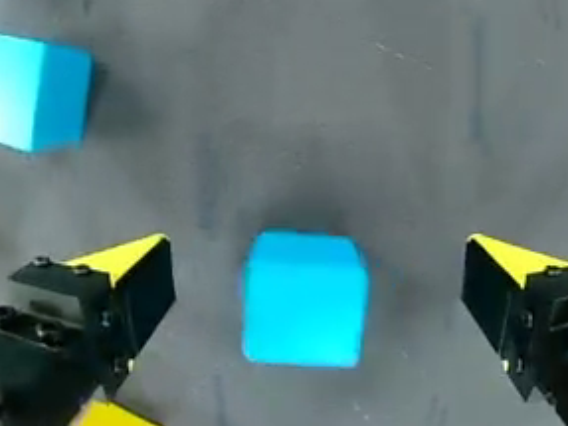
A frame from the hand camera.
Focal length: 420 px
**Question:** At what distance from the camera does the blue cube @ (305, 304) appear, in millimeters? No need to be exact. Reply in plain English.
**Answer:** Relative to the camera, the blue cube @ (305, 304) sits at a depth of 103 mm.

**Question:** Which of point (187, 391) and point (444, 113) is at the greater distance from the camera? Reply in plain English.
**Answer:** Of point (187, 391) and point (444, 113), the one sitting further away is point (187, 391).

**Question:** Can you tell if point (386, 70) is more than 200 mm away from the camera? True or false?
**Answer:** False

